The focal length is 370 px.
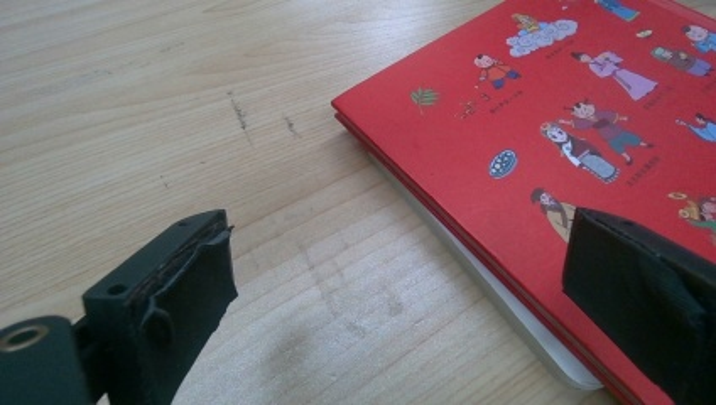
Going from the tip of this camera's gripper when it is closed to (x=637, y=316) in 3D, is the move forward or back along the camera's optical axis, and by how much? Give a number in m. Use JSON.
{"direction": "back", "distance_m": 0.042}

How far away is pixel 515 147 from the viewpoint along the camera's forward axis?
14.5 centimetres

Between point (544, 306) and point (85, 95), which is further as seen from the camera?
point (85, 95)

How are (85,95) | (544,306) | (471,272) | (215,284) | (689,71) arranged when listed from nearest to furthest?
1. (215,284)
2. (544,306)
3. (471,272)
4. (689,71)
5. (85,95)

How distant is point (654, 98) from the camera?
6.06 inches

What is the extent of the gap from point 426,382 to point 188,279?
88 mm

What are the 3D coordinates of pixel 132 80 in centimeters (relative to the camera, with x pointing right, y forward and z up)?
(-12.6, 20.3, 6.8)

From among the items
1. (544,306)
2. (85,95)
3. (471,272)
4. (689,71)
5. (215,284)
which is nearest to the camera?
(215,284)

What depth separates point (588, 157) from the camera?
0.14 metres

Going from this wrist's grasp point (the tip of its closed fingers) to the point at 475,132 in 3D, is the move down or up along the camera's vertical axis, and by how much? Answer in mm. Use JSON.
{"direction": "up", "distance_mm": 36}

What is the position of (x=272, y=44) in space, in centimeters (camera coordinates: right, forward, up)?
(-5.1, 21.6, 9.4)

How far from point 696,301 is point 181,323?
3.61 inches

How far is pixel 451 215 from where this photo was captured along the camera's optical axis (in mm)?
132

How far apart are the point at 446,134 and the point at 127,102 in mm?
167

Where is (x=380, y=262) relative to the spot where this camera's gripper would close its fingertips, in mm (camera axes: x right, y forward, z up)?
(-1, 32, -16)

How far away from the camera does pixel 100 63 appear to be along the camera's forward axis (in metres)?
0.21

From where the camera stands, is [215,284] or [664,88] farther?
[664,88]

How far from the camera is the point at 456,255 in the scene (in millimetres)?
142

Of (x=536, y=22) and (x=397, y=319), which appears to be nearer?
(x=397, y=319)

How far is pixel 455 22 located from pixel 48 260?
0.795 feet

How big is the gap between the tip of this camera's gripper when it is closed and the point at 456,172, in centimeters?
4.3

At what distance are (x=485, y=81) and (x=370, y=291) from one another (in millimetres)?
104

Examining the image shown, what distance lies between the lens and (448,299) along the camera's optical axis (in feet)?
0.45

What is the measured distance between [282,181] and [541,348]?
12.0 cm

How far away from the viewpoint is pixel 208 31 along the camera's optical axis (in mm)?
224

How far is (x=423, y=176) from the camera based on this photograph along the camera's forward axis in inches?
5.52

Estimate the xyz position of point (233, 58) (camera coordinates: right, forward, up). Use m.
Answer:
(-0.072, 0.211, 0.084)
